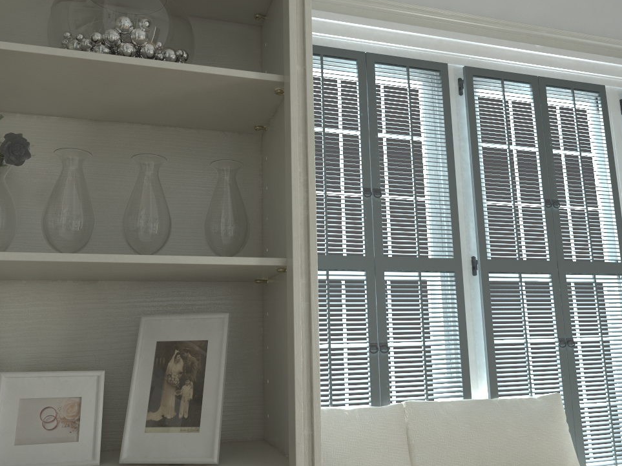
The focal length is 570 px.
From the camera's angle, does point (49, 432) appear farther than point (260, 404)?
No

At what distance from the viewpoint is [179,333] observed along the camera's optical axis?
4.14ft

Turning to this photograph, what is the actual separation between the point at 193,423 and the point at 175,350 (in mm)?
162

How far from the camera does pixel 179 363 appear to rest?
1233 millimetres

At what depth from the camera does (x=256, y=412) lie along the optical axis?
4.72ft

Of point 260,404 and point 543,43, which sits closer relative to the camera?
point 260,404

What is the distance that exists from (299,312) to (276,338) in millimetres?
238

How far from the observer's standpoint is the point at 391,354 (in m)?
2.54

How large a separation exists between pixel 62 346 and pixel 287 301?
1.86 ft

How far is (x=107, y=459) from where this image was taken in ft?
4.03

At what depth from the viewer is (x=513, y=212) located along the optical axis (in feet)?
9.00

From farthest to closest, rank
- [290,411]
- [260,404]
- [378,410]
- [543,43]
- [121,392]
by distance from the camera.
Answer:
[543,43]
[378,410]
[260,404]
[121,392]
[290,411]

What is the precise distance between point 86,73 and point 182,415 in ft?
2.43

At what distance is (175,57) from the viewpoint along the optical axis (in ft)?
4.20

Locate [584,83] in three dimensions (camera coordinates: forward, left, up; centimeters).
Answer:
(302, -145, 79)

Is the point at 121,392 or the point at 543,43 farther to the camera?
the point at 543,43

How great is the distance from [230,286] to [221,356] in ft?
0.94

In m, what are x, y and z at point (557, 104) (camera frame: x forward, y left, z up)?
(3.05, -1.32, 0.69)

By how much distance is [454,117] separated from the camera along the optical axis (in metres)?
2.81

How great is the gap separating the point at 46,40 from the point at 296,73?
70 cm

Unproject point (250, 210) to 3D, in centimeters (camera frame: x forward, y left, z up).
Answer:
(153, 16, 6)

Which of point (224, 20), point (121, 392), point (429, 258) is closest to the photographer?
point (121, 392)

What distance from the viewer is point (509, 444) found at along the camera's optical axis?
7.67 feet
